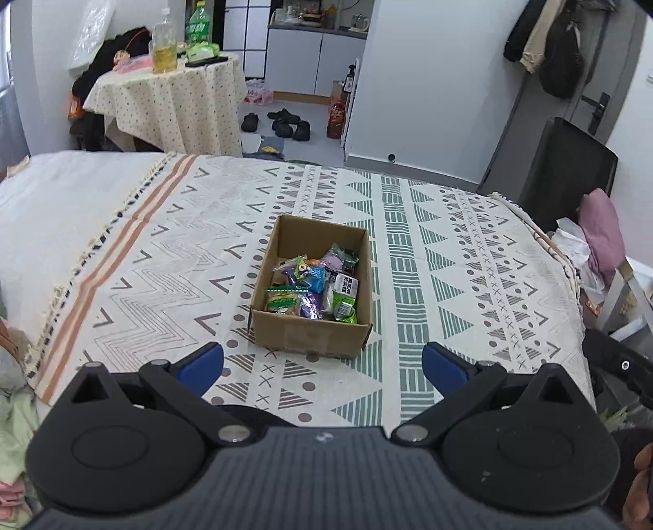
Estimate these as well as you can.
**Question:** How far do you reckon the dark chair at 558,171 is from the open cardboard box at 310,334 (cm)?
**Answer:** Around 92.5 centimetres.

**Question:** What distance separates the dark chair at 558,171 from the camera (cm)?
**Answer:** Maybe 71.2 centimetres.

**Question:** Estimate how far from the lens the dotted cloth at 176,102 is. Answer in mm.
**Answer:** That's 765 millimetres.

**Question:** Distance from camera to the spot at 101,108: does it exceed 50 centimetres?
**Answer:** Yes.

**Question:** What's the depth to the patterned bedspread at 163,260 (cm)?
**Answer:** 52.3 centimetres, roughly.

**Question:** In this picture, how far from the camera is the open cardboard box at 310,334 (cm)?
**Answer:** That's 38.1 centimetres.

